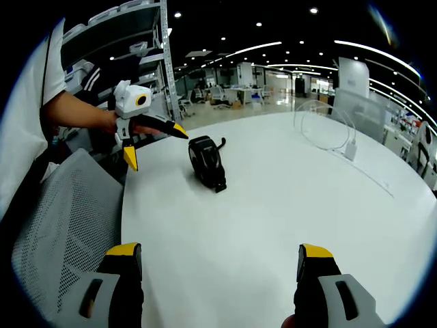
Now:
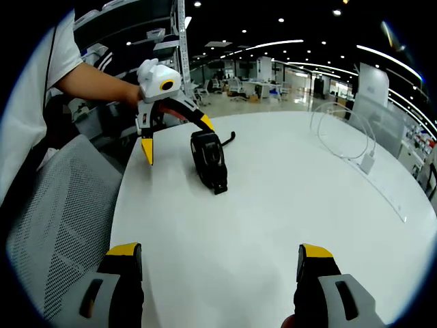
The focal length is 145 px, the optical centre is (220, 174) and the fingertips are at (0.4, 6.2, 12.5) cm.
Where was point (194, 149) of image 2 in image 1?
[193, 154]
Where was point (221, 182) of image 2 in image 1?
[220, 181]
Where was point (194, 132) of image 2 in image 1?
[191, 140]
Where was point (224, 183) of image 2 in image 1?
[223, 181]
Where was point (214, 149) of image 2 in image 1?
[212, 152]
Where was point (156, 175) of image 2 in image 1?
[157, 182]
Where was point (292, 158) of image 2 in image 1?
[280, 155]
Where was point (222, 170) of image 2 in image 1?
[220, 171]
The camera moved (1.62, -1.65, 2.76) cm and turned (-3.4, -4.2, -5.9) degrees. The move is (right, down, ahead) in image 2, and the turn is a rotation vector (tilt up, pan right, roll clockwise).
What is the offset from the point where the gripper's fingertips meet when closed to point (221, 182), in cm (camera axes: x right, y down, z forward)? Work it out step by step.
Match in image 1: (220, 181)
Lens distortion: small
Corrected for the turn = (220, 181) rotated by (3.4, 4.2, 5.9) degrees = (230, 173)
Shift in x = 230 − 221 = 9 px, too small to triangulate
Depth ≈ 24.1 cm
Right of the camera = (x − centre x) × depth / focal length = (221 − 220) × 24.1 / 145 = 0.2 cm
Down from the camera = (y − centre y) × depth / focal length = (182 − 174) × 24.1 / 145 = 1.3 cm
From the fingertips = (right, down, depth) − fingertips = (0.2, 1.3, 24.1) − (0.4, 6.2, 12.5) = (-0.2, -4.9, 11.6) cm
Between the fingers? no
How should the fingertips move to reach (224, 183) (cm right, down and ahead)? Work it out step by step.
Match in image 1: (223, 181)
Lens distortion: small
Corrected for the turn = (223, 181) rotated by (3.4, 4.2, 5.9) degrees = (233, 173)
Shift in y = 173 − 183 = -10 px
Pixels from centre = 173 − 174 = -1 px
Depth = (focal length × move down − pixels from centre × move ahead) / shift = (145 × (-1.65) − (-1) × 2.76) / (-10) = (-239.25 − (-2.76)) / (-10) = -236.49 / (-10) = 23.6 cm
Right of the camera = (x − centre x) × depth / focal length = (224 − 220) × 23.6 / 145 = 0.7 cm
Down from the camera = (y − centre y) × depth / focal length = (183 − 174) × 23.6 / 145 = 1.5 cm
From the fingertips = (right, down, depth) − fingertips = (0.7, 1.5, 23.6) − (0.4, 6.2, 12.5) = (0.3, -4.7, 11.1) cm
Between the fingers? no
